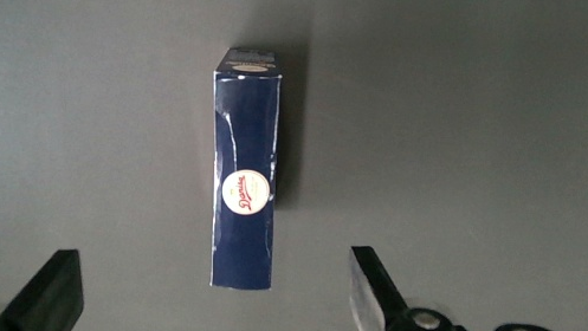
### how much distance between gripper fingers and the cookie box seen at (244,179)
12.1 cm

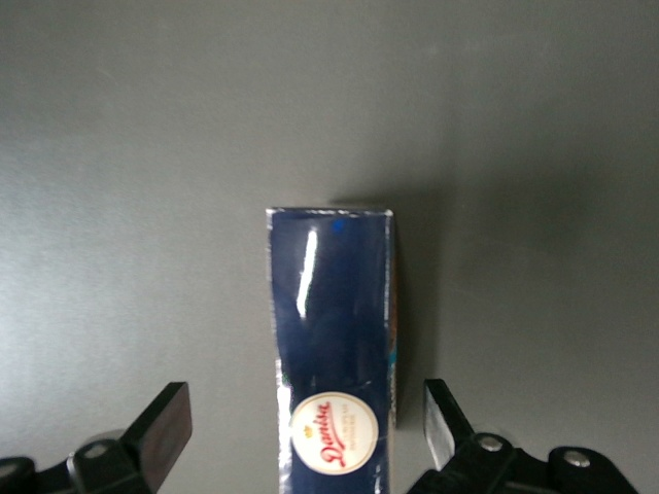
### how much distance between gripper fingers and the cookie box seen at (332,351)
1.7 cm

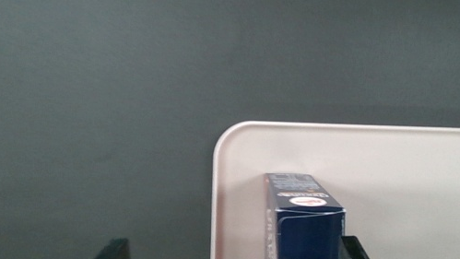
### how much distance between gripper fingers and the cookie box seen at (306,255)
4.6 cm

